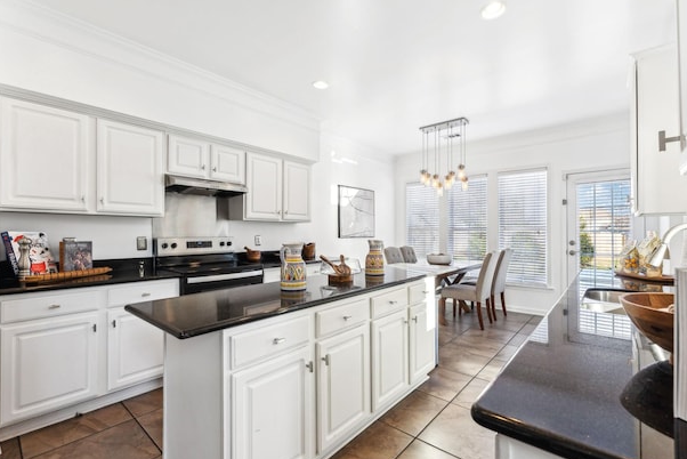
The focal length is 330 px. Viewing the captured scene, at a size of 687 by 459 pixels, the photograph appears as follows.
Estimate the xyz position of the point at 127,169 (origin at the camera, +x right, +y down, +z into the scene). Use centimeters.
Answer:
(-176, -49, 276)

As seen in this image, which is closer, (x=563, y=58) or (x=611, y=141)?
(x=563, y=58)

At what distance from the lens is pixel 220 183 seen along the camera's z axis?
331 centimetres

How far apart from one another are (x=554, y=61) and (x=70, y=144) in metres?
3.95

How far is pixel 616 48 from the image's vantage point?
268 centimetres

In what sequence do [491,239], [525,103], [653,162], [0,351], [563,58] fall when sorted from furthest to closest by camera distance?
[491,239], [525,103], [563,58], [0,351], [653,162]

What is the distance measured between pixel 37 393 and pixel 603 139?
6.17 m

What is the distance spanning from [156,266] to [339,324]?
7.08 ft

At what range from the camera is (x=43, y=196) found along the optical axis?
236cm

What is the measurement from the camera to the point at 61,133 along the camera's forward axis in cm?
244

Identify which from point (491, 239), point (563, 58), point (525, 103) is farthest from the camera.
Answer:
point (491, 239)

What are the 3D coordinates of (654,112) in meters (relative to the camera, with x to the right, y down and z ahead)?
(1.56, -0.58, 1.63)

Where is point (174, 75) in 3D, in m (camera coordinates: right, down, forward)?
(-1.50, -1.36, 3.01)

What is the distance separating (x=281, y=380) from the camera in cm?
150

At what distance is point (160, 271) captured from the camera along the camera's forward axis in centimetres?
297

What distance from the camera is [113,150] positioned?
2688 millimetres

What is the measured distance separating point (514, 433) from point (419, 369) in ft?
6.74

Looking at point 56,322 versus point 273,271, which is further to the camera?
point 273,271

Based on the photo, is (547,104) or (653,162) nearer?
(653,162)

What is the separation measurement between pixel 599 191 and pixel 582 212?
1.11 ft

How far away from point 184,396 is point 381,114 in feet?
12.2

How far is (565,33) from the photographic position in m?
2.50

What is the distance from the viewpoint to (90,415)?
7.68ft
